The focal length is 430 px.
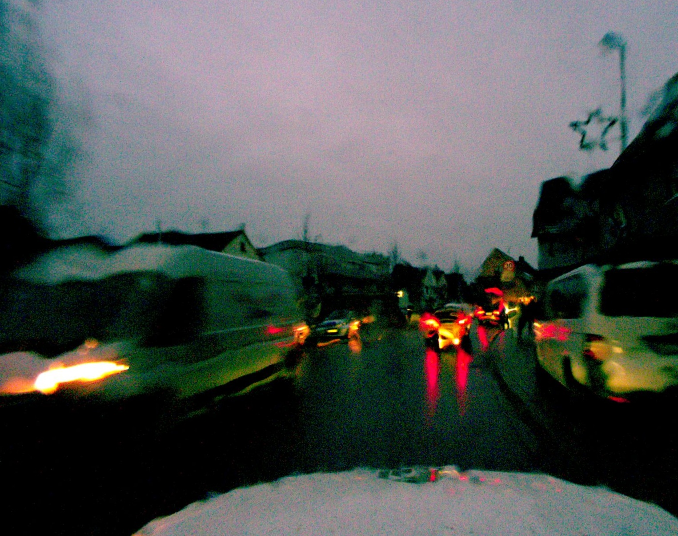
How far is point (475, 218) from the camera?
20.4 metres

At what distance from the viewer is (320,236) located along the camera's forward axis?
22.0 meters

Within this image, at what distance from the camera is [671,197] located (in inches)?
525

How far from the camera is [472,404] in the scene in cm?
638

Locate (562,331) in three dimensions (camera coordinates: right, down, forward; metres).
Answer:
(3.17, 0.88, 5.67)

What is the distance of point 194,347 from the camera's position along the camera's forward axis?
5.37 m

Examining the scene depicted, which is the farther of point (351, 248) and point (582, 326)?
point (351, 248)

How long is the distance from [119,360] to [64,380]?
0.45 metres

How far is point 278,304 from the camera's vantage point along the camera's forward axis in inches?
325

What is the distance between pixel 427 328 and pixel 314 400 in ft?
35.5

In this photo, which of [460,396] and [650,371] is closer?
[650,371]

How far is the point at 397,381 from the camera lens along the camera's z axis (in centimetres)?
867

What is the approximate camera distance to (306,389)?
815 cm

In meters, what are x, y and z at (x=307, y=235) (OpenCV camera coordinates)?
(-1.40, -1.53, 21.93)

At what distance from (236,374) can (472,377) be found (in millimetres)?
5114

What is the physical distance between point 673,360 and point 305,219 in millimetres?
19009

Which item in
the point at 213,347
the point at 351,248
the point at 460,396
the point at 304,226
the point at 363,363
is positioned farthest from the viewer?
the point at 351,248

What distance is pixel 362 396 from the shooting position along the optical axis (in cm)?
742

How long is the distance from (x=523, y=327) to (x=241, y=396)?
50.5 ft

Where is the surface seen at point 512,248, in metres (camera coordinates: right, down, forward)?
(8.38, -0.96, 19.89)

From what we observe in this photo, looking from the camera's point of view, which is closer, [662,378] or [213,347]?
[662,378]

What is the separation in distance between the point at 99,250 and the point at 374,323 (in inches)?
1294

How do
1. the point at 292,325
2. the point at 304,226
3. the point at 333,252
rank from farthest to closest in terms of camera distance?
the point at 333,252
the point at 304,226
the point at 292,325
